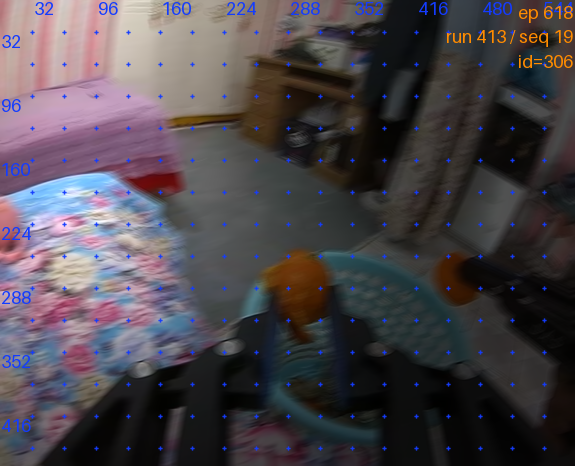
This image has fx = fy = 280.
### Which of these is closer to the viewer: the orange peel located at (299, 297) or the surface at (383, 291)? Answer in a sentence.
Pretty sure it's the orange peel located at (299, 297).

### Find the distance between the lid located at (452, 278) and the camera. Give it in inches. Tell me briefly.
6.6in from the camera.

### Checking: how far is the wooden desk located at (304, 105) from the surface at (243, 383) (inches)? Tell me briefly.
Just about 87.4in.

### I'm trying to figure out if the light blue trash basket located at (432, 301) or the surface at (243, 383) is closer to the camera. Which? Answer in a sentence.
That's the surface at (243, 383).

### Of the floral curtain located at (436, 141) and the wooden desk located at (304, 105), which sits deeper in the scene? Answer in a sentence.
The wooden desk, it's more distant.

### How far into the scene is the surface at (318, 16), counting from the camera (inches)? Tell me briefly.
Depth: 77.6in.

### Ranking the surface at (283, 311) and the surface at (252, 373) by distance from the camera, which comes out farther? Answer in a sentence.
The surface at (283, 311) is further.

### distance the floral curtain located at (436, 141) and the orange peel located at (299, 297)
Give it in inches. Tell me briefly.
roughly 45.7in

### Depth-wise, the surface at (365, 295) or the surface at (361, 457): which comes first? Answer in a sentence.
It's the surface at (361, 457).

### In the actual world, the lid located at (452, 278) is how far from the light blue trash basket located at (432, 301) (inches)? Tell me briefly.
7.1in or so.

